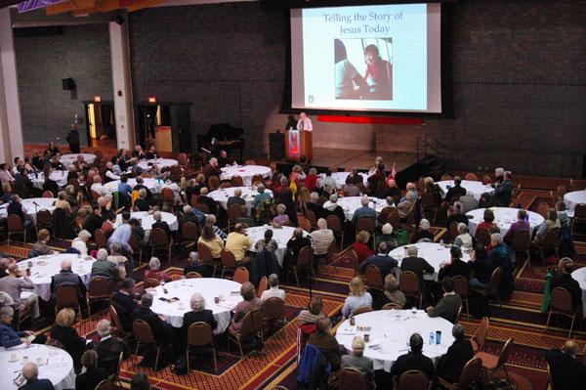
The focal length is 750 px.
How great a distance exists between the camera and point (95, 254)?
13.6 metres

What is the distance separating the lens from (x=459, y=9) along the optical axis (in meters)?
21.9

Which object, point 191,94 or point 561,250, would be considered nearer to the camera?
point 561,250

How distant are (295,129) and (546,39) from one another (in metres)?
7.77

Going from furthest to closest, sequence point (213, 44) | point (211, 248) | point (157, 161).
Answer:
point (213, 44) > point (157, 161) > point (211, 248)

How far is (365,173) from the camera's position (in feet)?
68.4

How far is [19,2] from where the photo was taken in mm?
14719

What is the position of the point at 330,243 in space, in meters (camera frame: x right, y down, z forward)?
(0.70, 0.91, 13.86)

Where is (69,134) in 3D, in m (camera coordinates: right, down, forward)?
(-8.02, -2.18, 26.80)

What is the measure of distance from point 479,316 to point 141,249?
22.3 feet

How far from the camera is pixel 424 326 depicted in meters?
9.75

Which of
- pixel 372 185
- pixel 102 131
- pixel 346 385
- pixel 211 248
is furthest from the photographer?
pixel 102 131

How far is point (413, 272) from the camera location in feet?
38.7

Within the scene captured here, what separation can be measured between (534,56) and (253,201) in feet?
32.2

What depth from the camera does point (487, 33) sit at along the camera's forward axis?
71.2 feet

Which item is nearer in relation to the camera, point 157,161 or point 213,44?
point 157,161

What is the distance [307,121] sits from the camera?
2267 cm

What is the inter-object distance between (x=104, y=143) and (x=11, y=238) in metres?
14.9

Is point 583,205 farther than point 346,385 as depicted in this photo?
Yes

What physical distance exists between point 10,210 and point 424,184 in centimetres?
948

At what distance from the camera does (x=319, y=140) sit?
25.8 meters

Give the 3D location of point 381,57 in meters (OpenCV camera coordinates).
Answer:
(2.73, -4.25, 23.00)

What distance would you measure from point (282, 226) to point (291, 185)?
2.95m
